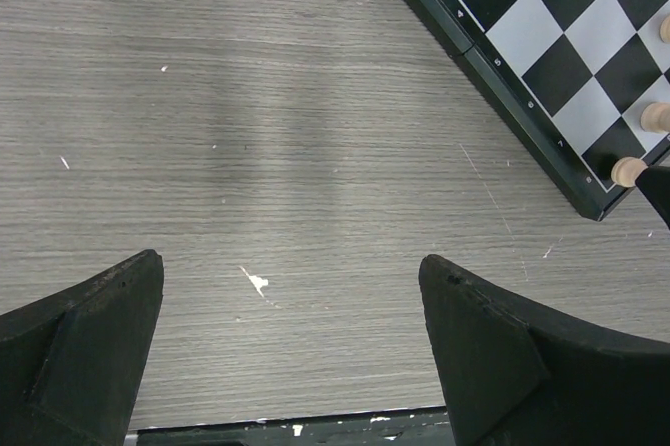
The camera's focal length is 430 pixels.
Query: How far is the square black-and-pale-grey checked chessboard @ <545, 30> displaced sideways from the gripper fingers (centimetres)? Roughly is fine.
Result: right 13 centimeters
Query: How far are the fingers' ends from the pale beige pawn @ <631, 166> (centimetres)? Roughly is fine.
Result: about 22 centimeters
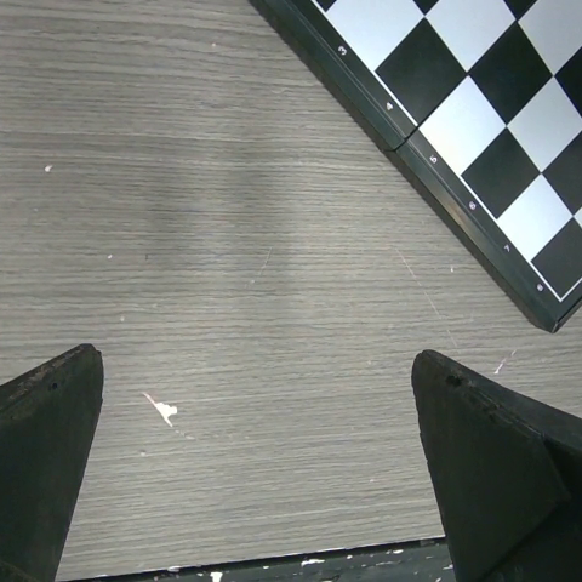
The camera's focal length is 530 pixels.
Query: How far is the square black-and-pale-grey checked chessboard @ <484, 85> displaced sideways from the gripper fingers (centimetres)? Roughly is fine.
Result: right 10 centimeters
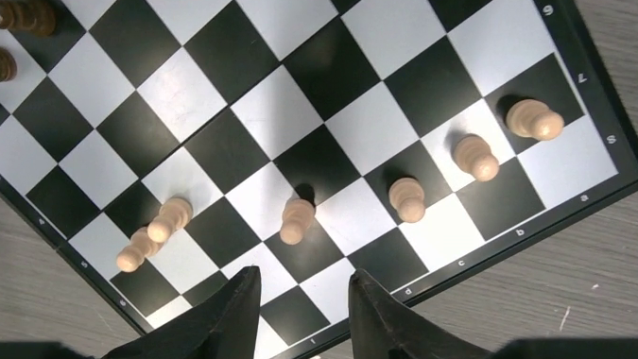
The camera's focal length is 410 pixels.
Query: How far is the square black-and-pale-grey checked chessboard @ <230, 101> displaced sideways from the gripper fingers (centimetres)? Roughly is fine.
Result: left 3 centimeters
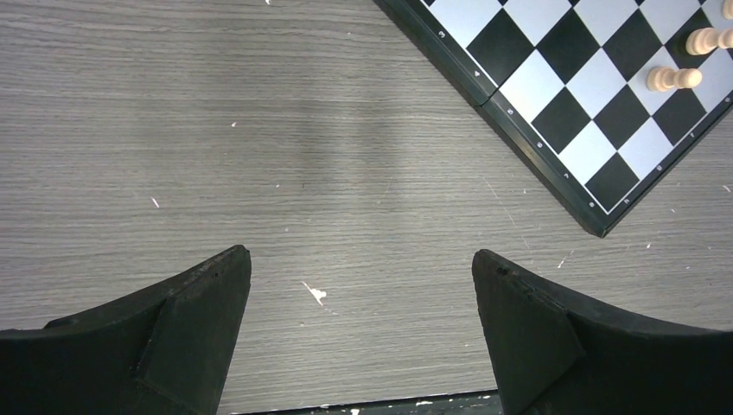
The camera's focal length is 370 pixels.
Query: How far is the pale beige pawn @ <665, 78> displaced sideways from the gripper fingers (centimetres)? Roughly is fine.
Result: right 19 centimeters
